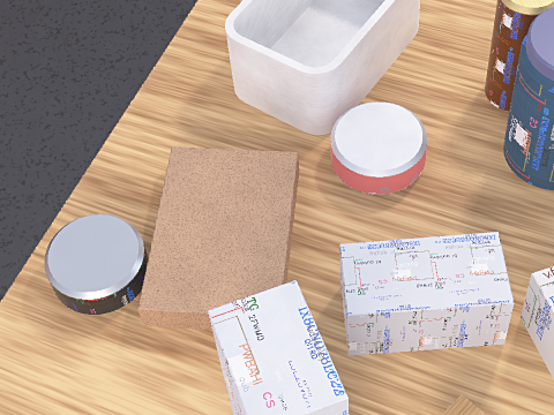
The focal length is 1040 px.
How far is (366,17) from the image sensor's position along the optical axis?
3.426ft

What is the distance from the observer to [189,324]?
85.1 centimetres

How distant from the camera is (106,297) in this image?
848mm

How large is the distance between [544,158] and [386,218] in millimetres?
142

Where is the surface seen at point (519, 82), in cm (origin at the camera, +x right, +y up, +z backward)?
(19.7, 10.1, -84.3)

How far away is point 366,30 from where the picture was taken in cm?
92.2

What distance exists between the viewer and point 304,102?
3.060 feet

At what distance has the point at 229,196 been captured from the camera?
0.897 meters

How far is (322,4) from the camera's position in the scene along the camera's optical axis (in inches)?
41.72

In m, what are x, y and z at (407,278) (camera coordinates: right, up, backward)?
(0.100, -0.054, -0.795)

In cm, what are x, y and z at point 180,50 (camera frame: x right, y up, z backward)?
(-9.7, 15.9, -104.0)

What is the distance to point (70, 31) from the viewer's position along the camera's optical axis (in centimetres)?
227.2

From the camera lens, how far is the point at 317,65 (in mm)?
1012

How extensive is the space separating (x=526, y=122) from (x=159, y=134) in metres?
0.339
